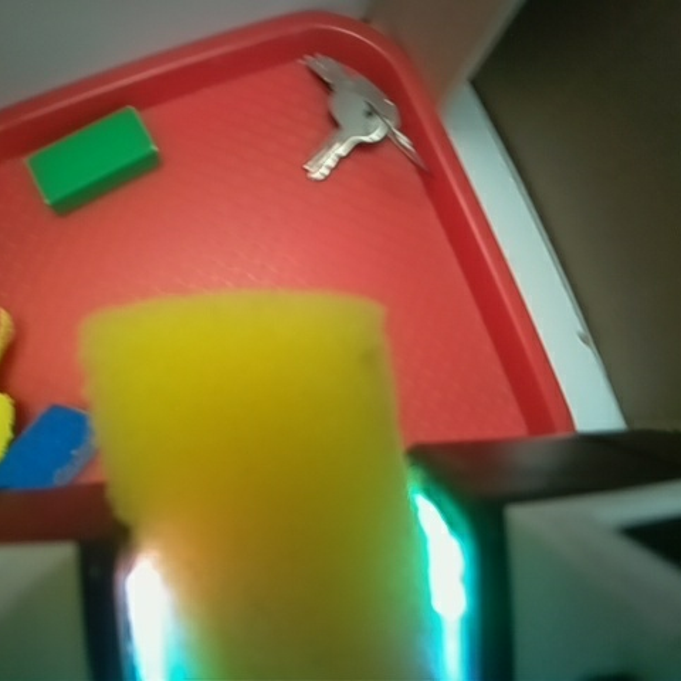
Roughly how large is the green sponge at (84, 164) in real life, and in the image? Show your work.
Physical span ≈ 6.4 cm
Endpoints: (38, 189), (148, 132)
Apparent span = √((148 - 38)² + (189 - 132)²) = 124 px
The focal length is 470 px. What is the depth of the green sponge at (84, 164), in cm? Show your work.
Depth = focal length × physical span / apparent span = 470 × 6.4 / 124 = 24.3 cm
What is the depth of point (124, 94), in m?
0.24
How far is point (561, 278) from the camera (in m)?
0.27
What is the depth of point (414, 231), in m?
0.26
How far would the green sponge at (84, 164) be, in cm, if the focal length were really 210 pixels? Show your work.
Depth = focal length × physical span / apparent span = 210 × 6.4 / 124 = 10.8 cm
